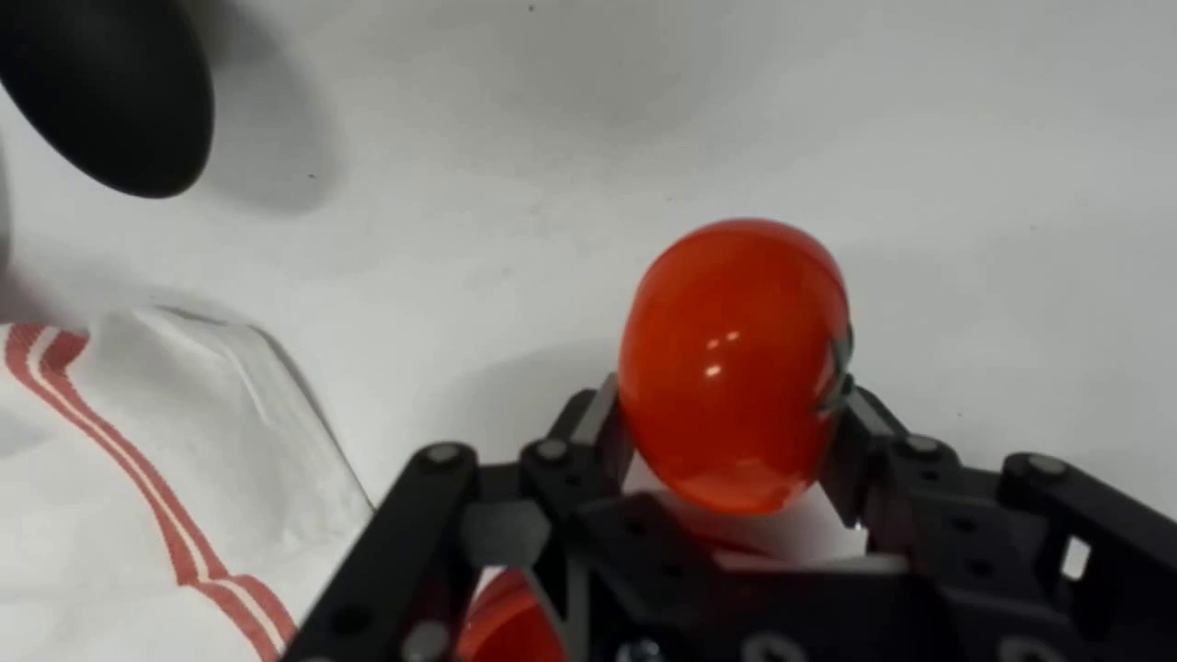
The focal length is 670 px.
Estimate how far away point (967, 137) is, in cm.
21.8
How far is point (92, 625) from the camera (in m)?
0.370
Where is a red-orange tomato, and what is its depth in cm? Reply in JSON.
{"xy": [737, 327], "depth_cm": 12.8}
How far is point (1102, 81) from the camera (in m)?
0.207
